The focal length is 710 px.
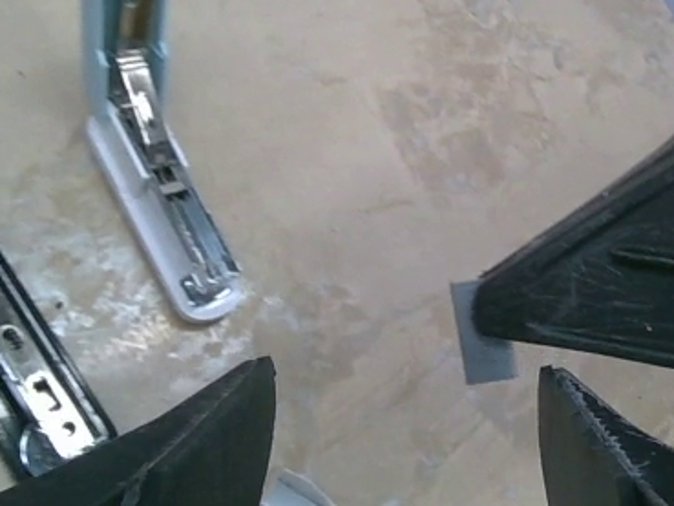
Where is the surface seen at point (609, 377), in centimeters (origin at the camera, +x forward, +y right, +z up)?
(42.5, 17.0, -7.8)

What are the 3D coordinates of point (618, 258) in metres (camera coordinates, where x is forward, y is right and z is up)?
(0.156, 0.064, -0.001)

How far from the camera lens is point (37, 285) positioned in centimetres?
30.2

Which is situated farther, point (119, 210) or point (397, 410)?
point (397, 410)

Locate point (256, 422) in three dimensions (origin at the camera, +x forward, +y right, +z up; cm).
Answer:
(13.2, -1.4, -3.1)

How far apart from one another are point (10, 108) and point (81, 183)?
42 millimetres

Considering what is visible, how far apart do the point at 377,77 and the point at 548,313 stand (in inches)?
11.61

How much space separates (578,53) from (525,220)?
0.590ft

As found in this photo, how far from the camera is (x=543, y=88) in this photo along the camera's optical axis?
50.0 cm

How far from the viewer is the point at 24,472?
26.8 cm

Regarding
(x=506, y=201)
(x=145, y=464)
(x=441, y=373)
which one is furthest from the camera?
(x=506, y=201)

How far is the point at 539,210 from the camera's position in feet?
1.48

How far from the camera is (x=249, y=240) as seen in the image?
1.151 feet

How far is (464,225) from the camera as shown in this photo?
1.368 feet

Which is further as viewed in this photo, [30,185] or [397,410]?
[397,410]

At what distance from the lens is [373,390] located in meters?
0.35

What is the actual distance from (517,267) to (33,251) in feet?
0.71

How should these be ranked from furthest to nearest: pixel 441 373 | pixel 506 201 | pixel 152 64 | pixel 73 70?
pixel 506 201 → pixel 441 373 → pixel 73 70 → pixel 152 64

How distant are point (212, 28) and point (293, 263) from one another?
5.29 inches

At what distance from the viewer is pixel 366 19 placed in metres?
0.44

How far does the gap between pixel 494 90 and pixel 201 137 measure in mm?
212

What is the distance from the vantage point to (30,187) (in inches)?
12.42

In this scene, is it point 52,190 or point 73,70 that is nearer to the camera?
point 52,190
